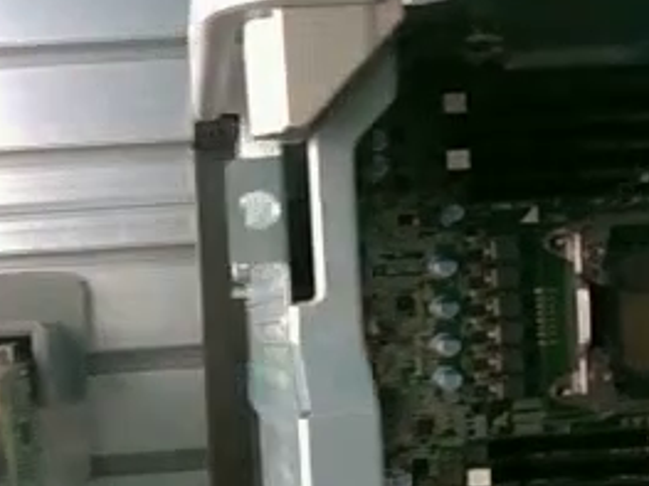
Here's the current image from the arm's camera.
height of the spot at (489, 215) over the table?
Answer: Approximately 1.6 cm
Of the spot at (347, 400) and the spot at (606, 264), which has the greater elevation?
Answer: The spot at (347, 400)
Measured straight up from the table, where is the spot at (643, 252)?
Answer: Approximately 1.6 cm
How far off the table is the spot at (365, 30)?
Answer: Approximately 16.5 cm
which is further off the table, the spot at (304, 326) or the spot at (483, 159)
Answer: The spot at (304, 326)
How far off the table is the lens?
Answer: Approximately 37.7 cm
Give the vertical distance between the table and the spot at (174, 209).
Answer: Approximately 0.0 cm
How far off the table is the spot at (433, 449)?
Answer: Approximately 1.6 cm
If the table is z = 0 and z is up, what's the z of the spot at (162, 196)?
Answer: Approximately 0.0 cm
